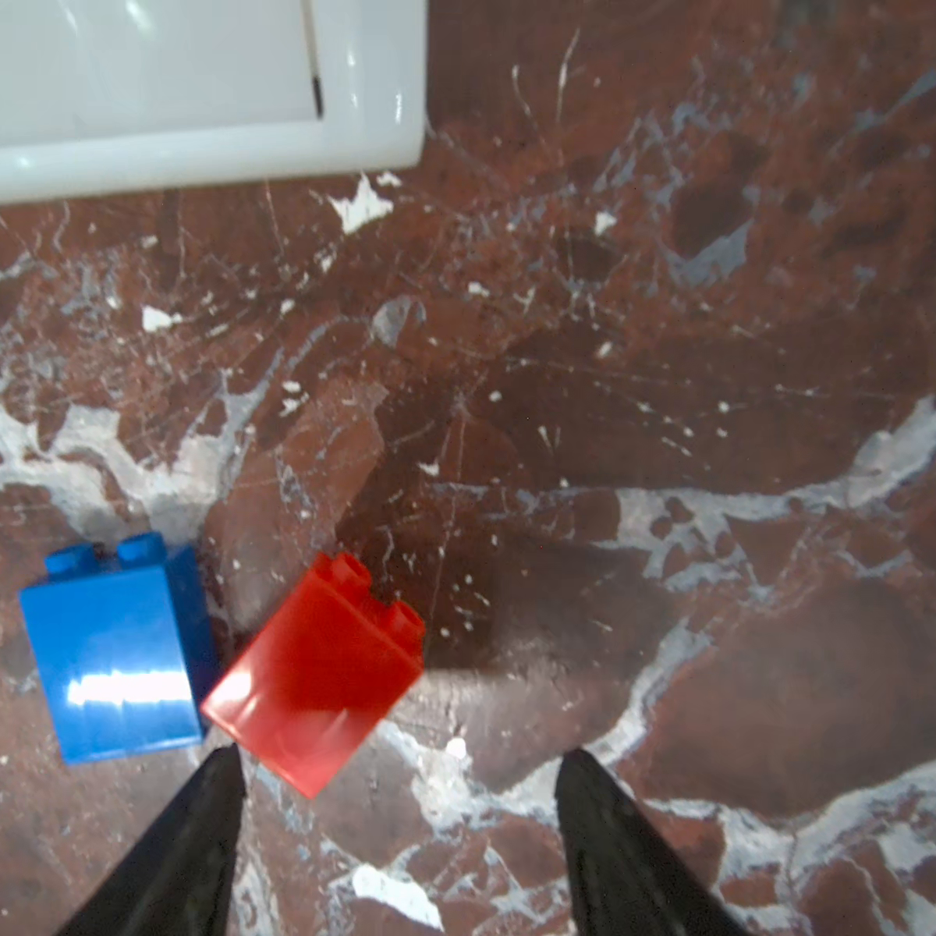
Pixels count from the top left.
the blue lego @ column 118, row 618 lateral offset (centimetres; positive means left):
5.9
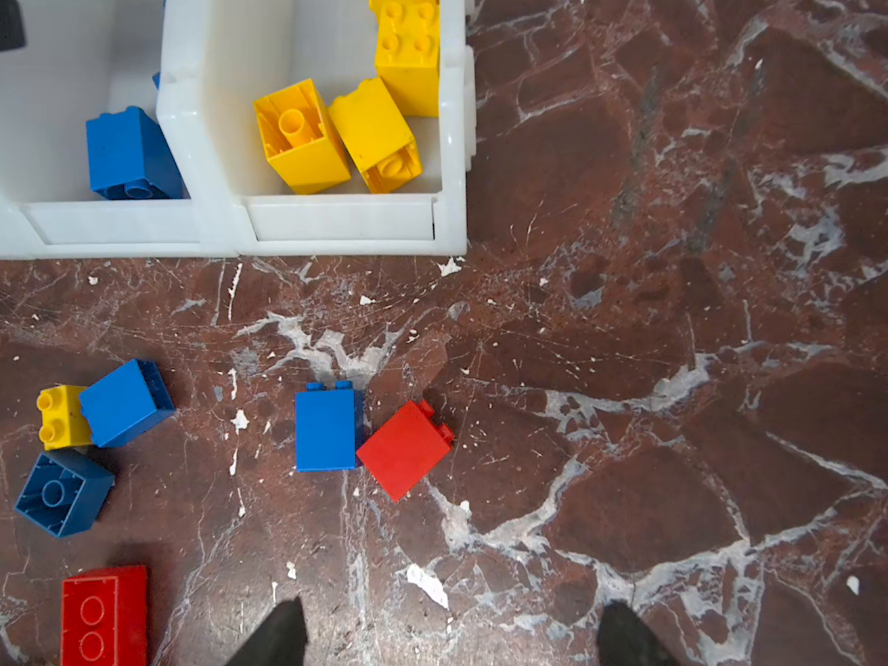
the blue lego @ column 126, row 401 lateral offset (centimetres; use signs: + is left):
17.9
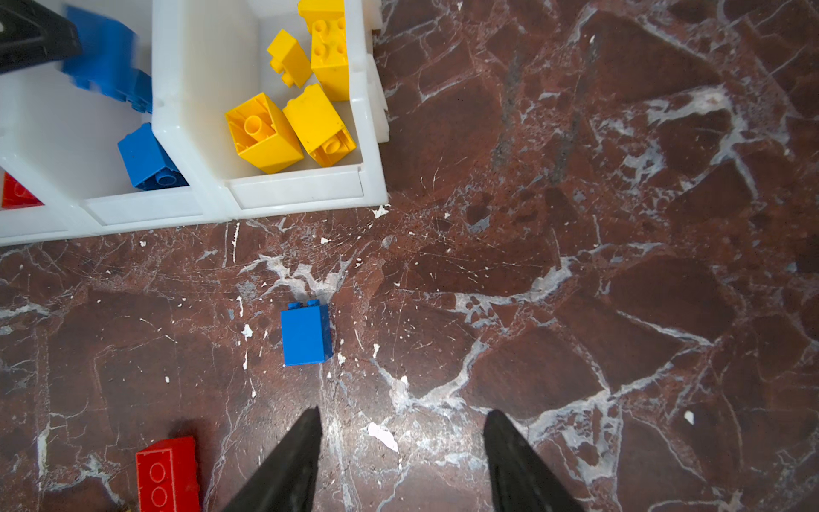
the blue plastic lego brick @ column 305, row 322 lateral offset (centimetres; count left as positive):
7.2
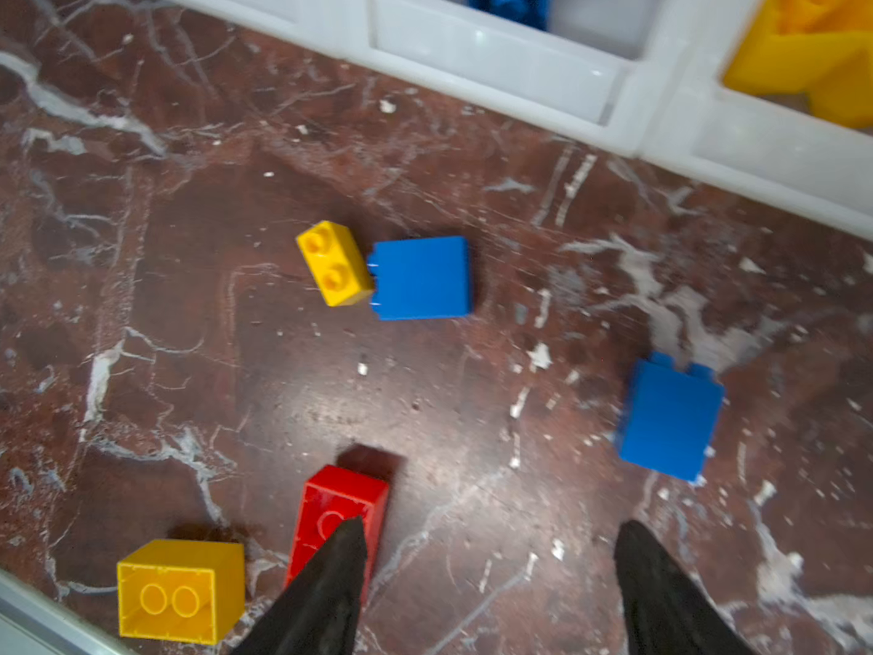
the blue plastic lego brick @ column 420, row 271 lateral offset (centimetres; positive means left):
3.0
